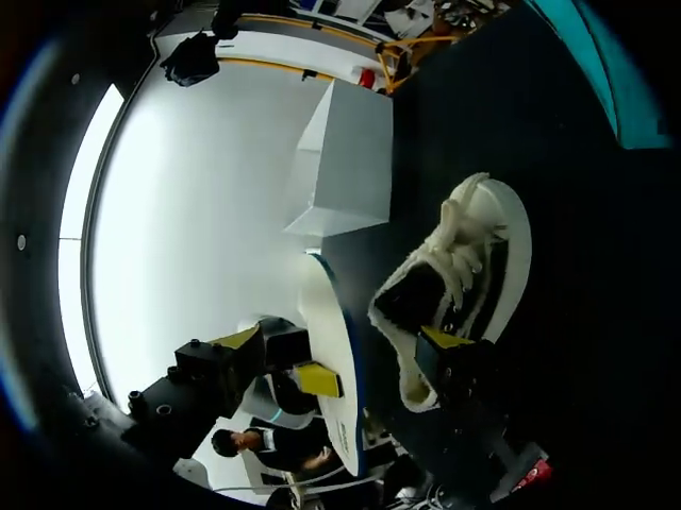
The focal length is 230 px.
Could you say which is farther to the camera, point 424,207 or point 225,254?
point 225,254

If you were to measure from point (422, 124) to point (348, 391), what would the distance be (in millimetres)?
382

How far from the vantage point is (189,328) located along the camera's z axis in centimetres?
119.9

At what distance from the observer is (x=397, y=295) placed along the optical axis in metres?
0.164

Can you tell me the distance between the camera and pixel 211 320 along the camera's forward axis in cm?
127.1

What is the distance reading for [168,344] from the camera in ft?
3.670

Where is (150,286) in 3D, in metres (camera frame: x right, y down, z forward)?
(-1.299, 0.231, 1.098)

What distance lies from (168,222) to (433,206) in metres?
1.586

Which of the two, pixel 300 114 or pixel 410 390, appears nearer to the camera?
pixel 410 390

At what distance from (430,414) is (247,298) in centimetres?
138.4

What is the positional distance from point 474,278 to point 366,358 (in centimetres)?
31.5

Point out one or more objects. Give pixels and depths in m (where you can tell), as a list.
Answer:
- insole (331, 350)
- laced shoe (469, 267): 0.156 m

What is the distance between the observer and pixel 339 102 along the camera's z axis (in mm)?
357

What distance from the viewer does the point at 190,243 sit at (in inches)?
49.14

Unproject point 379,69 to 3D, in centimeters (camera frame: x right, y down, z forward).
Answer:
(35.0, -172.5, 157.7)

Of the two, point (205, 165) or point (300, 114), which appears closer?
point (205, 165)

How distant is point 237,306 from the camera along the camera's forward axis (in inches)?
53.40

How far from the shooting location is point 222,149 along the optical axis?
1.298m
